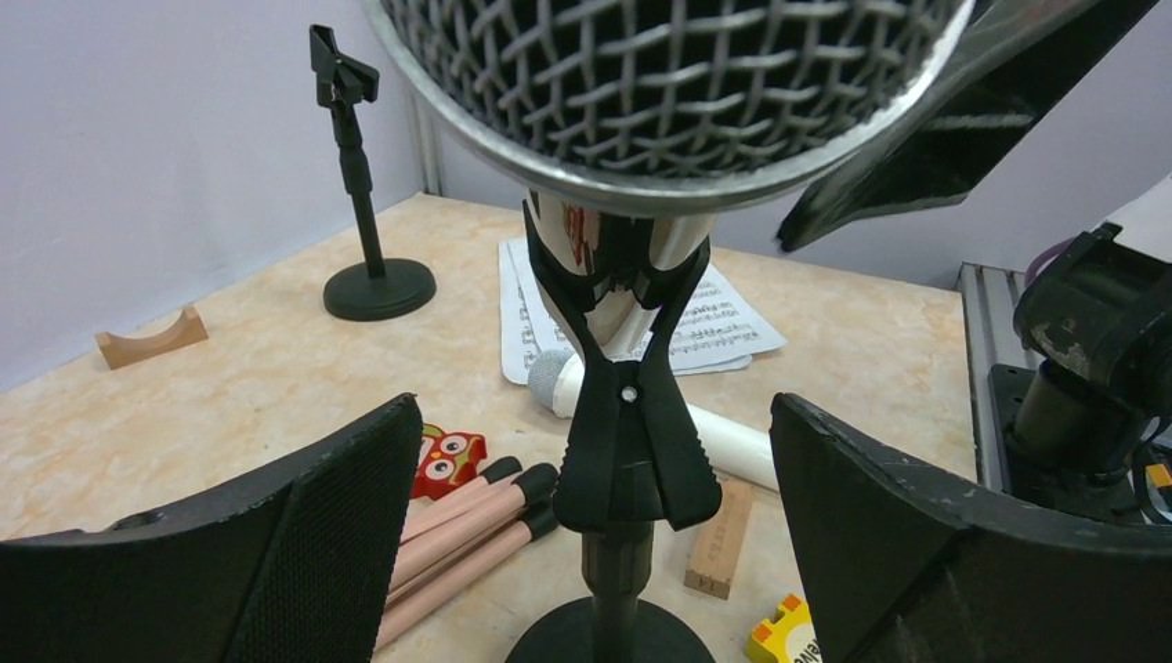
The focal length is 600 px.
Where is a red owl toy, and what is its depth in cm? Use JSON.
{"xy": [454, 452], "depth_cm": 39.4}
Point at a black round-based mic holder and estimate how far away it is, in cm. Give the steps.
Position in the image: (364, 297)
Edge pixels: (323, 300), (435, 280)
Apparent size = √((435 − 323)² + (300 − 280)²) = 114 px
Physical size ≈ 10.7 cm
Distance = focal length × physical size / apparent size = 600 × 10.7 / 114 = 56.3 cm
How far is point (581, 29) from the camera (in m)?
0.064
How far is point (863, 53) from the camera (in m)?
0.069
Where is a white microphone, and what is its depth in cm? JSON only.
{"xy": [738, 448], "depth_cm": 38.4}
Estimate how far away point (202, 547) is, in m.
0.066
